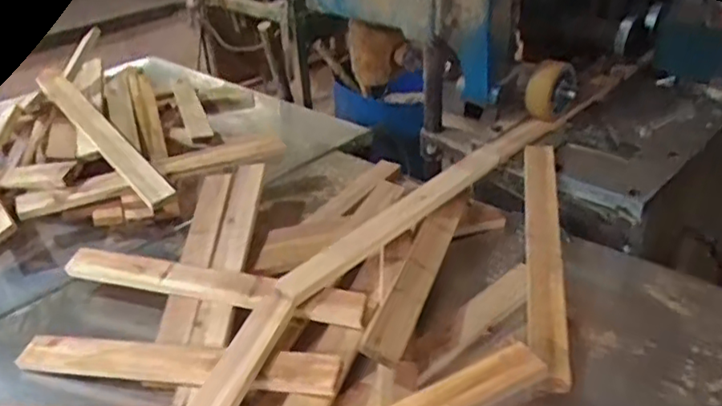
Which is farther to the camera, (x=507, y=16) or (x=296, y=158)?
(x=296, y=158)

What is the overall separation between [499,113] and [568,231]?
14.65 inches

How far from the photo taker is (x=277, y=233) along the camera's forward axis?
3.604ft

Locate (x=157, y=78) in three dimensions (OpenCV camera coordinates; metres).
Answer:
(-0.599, -0.368, 1.841)

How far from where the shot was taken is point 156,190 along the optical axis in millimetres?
1138

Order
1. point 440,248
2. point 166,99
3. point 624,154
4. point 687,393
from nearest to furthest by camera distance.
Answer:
point 687,393, point 440,248, point 624,154, point 166,99

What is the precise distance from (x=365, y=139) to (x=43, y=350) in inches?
35.60

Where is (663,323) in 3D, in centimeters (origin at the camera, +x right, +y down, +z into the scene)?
(43.6, 17.4, 89.9)

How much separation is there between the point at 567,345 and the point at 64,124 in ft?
3.505

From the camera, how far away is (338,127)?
1.607 m

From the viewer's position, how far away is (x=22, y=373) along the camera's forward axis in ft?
2.932

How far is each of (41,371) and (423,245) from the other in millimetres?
585

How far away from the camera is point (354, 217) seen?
1.108 metres

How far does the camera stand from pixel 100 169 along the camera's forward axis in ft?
4.036

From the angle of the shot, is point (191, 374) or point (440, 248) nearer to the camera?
point (191, 374)

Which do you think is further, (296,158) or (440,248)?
(296,158)

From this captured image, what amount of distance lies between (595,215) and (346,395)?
55.9 cm

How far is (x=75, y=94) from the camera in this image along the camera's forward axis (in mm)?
1348

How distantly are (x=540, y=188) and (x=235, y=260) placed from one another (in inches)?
22.05

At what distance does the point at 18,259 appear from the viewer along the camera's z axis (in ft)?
3.783

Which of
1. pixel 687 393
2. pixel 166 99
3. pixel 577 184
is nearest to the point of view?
pixel 687 393

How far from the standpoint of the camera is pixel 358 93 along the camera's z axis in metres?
2.910

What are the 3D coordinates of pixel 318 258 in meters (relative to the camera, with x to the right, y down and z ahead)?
(-0.067, 0.089, 1.000)
